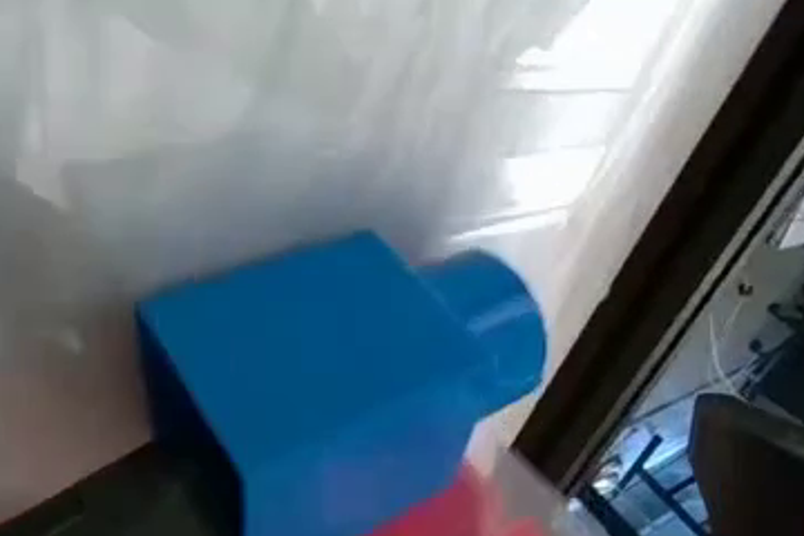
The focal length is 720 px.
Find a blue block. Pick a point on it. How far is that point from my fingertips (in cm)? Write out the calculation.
Where the fingertips would meet: pixel (476, 434), depth ≈ 10.9 cm
Blue block: pixel (327, 356), depth ≈ 9.7 cm
Ahead = object depth - fingertip depth = 9.7 - 10.9 = -1.2 cm
Right of the fingertips ≈ -2.1 cm
Down from the fingertips ≈ -1.3 cm
Total distance = √(ahead² + right² + down²) = √((-1.2)² + (-2.1)² + (-1.3)²) = 2.7 cm
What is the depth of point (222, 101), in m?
0.090
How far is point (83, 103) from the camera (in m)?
0.079
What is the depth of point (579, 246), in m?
0.170
